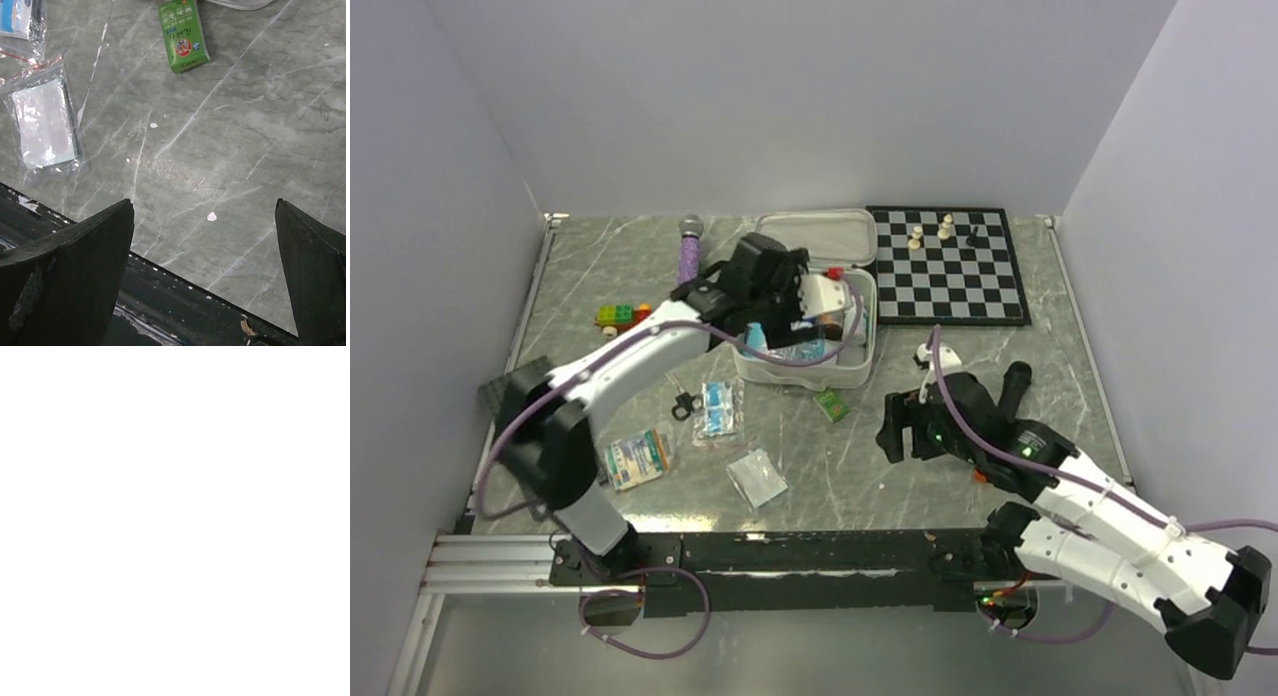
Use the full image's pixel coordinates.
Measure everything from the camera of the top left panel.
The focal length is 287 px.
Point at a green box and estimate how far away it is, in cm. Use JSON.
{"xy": [183, 34], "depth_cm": 24.9}
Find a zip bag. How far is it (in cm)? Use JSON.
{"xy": [42, 121], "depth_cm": 30.9}
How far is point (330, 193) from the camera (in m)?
0.245
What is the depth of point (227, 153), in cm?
26.7
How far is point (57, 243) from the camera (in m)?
0.087
